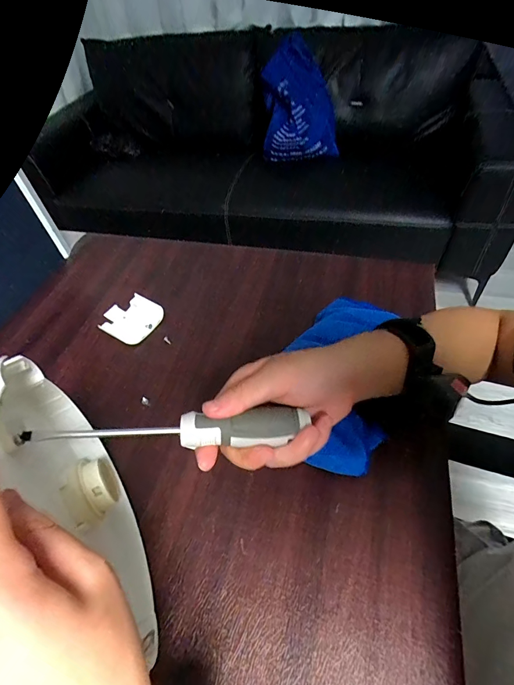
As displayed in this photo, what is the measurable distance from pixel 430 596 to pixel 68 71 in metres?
2.431

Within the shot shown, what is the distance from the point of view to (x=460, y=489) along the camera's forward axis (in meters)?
0.550

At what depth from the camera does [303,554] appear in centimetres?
31.1

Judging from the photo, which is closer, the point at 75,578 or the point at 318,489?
the point at 75,578

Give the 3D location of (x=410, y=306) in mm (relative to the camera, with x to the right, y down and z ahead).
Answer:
(257, -61, 601)

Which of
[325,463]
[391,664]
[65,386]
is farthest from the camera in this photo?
[65,386]

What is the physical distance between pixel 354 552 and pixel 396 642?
0.206 feet

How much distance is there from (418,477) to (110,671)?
0.975 ft

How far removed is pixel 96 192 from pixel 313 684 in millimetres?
2048

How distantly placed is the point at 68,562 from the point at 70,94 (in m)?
2.342

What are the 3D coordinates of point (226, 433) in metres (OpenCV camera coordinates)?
(-0.020, 0.060, 0.236)

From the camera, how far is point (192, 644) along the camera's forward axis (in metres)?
0.277

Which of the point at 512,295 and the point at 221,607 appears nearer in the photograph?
the point at 221,607

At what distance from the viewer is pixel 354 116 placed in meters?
1.468

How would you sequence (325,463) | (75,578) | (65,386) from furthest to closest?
(65,386) → (325,463) → (75,578)

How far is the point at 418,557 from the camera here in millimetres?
305

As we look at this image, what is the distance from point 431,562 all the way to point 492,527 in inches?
11.56

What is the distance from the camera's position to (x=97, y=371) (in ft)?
1.525

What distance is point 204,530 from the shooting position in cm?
33.0

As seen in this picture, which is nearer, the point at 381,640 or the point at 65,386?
the point at 381,640

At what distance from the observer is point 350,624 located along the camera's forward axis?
27.8 cm

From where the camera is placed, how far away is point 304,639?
0.901ft

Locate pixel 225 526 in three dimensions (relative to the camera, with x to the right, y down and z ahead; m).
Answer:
(-0.029, 0.169, 0.331)
